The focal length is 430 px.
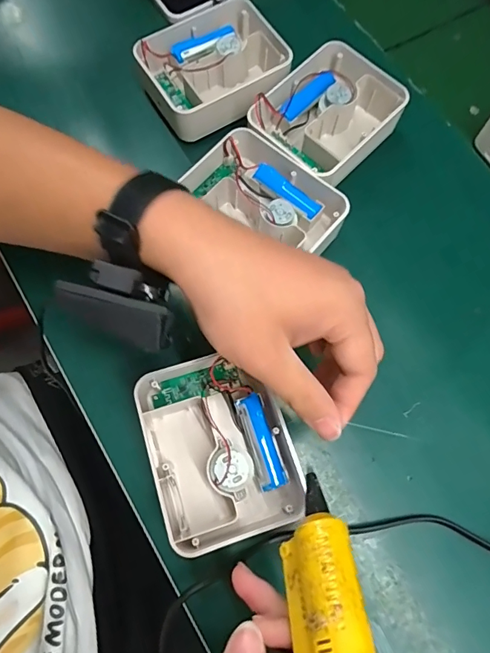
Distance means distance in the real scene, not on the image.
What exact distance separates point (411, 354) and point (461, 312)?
6.3 centimetres

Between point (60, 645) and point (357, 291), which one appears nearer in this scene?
point (357, 291)

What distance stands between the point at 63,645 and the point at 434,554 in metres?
0.29

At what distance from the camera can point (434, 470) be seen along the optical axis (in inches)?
13.33

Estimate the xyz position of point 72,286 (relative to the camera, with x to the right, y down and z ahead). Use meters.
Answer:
(-0.097, -0.022, 0.243)

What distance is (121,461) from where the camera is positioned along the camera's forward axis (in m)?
0.36

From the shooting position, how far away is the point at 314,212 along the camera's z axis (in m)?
0.37

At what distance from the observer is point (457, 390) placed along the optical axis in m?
0.36

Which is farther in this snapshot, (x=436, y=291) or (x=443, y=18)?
(x=443, y=18)

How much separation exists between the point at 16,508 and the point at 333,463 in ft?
0.84

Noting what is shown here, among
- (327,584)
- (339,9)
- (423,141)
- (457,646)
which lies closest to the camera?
(327,584)

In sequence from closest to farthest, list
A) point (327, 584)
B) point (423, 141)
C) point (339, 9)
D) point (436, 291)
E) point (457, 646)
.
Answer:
point (327, 584), point (457, 646), point (436, 291), point (423, 141), point (339, 9)

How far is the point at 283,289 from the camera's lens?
221mm

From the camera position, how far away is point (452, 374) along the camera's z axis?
36.2 centimetres

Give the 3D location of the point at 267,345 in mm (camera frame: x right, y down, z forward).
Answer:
(12, 10, 232)

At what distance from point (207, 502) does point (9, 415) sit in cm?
24.9

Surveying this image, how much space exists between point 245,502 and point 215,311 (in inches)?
6.98

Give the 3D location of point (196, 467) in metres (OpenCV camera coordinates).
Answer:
(-0.037, 0.108, 0.329)

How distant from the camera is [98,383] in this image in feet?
1.17

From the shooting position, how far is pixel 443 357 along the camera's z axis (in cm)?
36.4

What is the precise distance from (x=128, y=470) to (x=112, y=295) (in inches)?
7.07

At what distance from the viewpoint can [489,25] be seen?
0.50 meters

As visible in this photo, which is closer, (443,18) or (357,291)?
(357,291)
